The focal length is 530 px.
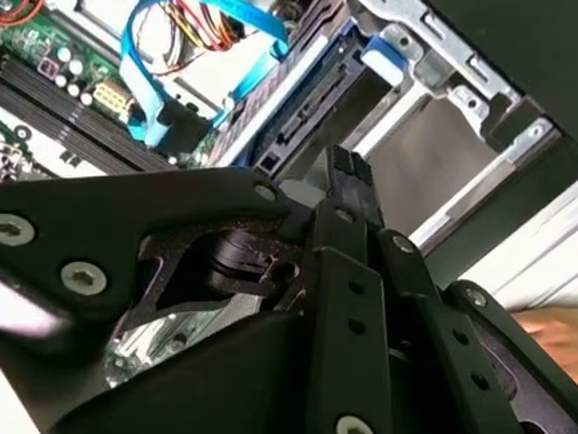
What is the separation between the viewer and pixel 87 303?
69 millimetres

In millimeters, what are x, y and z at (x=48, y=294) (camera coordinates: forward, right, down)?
(67, -30, 10)

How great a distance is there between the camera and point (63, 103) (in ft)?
1.150

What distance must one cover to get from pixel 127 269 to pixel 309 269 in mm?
36

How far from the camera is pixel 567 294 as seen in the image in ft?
1.485

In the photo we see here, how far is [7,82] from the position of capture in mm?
349

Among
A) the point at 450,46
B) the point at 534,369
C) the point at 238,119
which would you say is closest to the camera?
the point at 534,369

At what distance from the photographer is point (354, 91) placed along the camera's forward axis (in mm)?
203

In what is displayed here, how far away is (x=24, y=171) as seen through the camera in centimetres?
38.6

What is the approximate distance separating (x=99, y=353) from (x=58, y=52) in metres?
0.310

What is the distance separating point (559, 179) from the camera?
0.649 ft

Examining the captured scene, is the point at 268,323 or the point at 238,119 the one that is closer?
the point at 268,323

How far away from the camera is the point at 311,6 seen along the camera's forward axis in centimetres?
29.5

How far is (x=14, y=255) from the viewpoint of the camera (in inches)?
2.74

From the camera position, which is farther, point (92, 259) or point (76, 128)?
point (76, 128)

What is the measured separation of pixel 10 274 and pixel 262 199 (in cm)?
6.0

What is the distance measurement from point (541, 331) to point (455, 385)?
16.10 inches

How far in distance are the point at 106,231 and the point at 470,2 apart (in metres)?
0.141

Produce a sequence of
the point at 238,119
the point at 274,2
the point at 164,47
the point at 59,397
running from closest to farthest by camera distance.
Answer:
the point at 59,397 → the point at 238,119 → the point at 274,2 → the point at 164,47

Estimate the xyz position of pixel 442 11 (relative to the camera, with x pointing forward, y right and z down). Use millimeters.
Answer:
(170, 50, -67)

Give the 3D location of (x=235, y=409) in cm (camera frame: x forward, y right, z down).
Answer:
(7.0, -0.7, 2.5)

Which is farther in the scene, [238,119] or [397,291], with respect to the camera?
[238,119]

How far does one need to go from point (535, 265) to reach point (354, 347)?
1.348 feet
